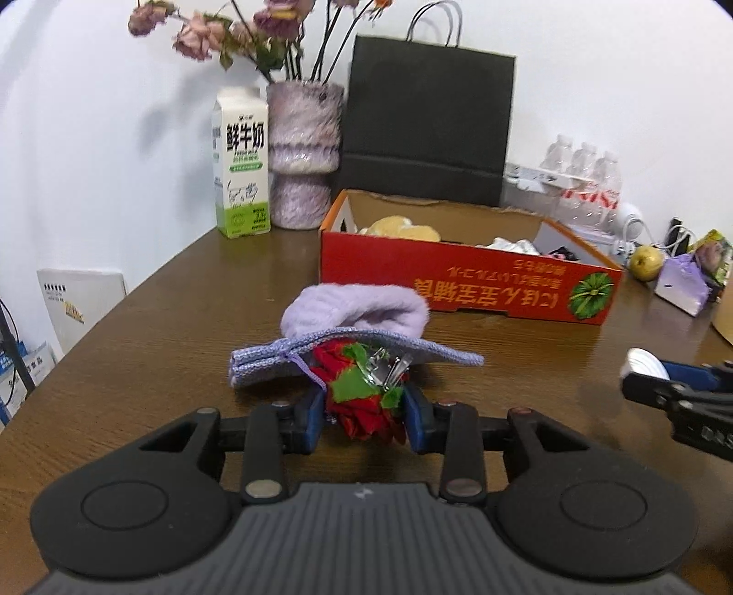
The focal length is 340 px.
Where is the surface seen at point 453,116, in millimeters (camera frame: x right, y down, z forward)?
(134, -286, 448)

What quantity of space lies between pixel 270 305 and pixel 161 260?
54.6 centimetres

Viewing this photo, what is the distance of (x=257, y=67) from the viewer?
1.320ft

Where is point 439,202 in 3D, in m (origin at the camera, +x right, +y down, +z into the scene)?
(0.113, -0.155, 0.494)

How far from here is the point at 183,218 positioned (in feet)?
2.122

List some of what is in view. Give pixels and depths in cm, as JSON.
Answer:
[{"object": "milk carton", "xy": [242, 167], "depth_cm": 45.0}, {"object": "open red cardboard box", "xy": [463, 284], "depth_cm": 31.2}, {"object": "wooden table", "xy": [161, 330], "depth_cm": 26.8}, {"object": "black paper bag", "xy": [429, 119], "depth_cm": 45.4}, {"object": "lilac knitted hat", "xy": [325, 311], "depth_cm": 19.6}]

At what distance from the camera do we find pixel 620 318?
1.165 ft

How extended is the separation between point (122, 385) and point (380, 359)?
0.647 feet

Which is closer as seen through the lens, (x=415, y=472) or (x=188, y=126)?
(x=415, y=472)

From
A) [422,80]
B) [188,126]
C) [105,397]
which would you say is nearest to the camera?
[105,397]

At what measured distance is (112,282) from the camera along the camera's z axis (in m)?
0.716

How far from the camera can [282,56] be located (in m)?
0.402

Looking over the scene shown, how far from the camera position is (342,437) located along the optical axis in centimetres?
18.9

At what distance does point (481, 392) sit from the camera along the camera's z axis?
9.08 inches

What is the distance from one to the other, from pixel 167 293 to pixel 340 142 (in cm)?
34.4

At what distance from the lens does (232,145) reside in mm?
425

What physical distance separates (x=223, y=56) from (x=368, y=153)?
267mm

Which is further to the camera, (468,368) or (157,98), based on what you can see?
(157,98)
